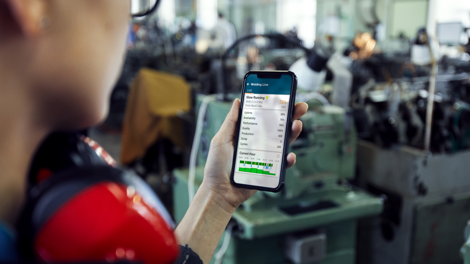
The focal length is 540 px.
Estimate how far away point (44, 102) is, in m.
0.440
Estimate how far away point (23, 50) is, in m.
0.431
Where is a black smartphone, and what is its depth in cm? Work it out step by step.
Position in the image: (264, 130)
Endpoints: (255, 188), (273, 71)
Span in the image = √((273 − 255)² + (188 − 71)²) = 118 px
Real span ≈ 13.7 cm
Depth = focal length × real span / span in the image = 540 × 13.7 / 118 = 62.7 cm
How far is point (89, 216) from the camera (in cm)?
42.8
